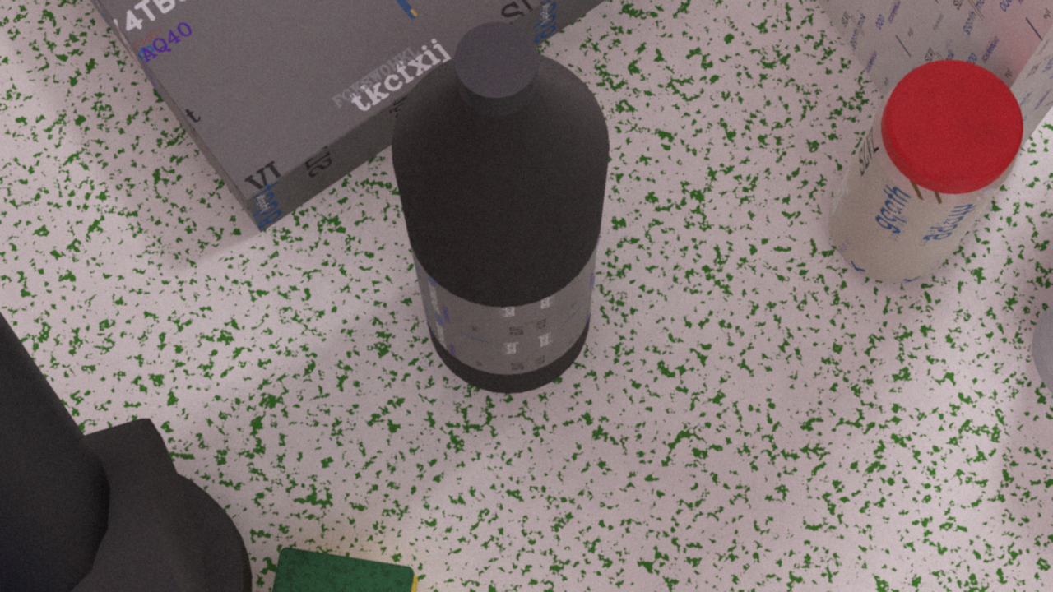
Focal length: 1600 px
Query: From the camera, how far is the jar at (925, 169)? (Unit: centimetres)
Result: 73.8 centimeters
Query: Which of these is closer to the viewer: the bottle at (503, 207) or pixel (149, 50)?
Result: The bottle at (503, 207)
Query: Determine the distance from the bottle at (503, 207) to the jar at (925, 169). (Unit: centimetres)
Result: 22.8 centimeters
Query: From this vantage point, how far off is pixel (201, 66)? (Unit: centimetres)
Result: 85.9 centimeters
Query: Along the viewing direction, how far away is pixel (266, 170)? (Unit: centimetres)
Result: 84.1 centimeters
Query: What's the depth to pixel (8, 43)? (Unit: centimetres)
Result: 91.9 centimeters
Query: Can you tell how far pixel (787, 390) is from the camera? (Unit: centimetres)
Result: 85.5 centimeters
Query: For this image, determine the depth of pixel (822, 487). (Unit: centimetres)
Result: 83.9 centimeters
